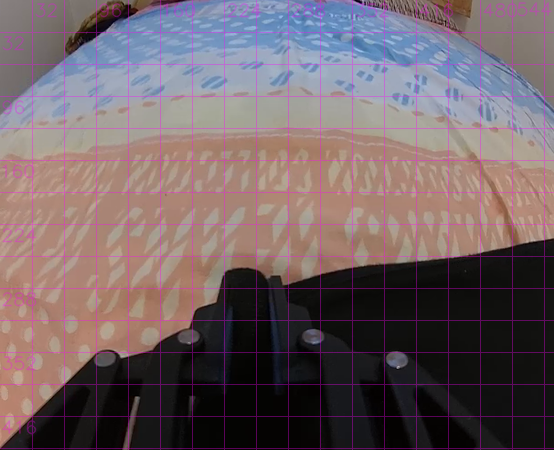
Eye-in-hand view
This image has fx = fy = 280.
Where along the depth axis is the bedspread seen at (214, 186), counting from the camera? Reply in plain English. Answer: I'd estimate 181 millimeters.
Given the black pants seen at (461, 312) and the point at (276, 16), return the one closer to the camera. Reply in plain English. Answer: The black pants seen at (461, 312) sits closer.
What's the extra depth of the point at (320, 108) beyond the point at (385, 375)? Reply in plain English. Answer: 180 millimeters, approximately.
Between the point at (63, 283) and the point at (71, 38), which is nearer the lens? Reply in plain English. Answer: The point at (63, 283).
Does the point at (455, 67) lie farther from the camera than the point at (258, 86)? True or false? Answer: true
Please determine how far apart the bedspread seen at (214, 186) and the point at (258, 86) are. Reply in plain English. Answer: Best guess: 148 millimeters.
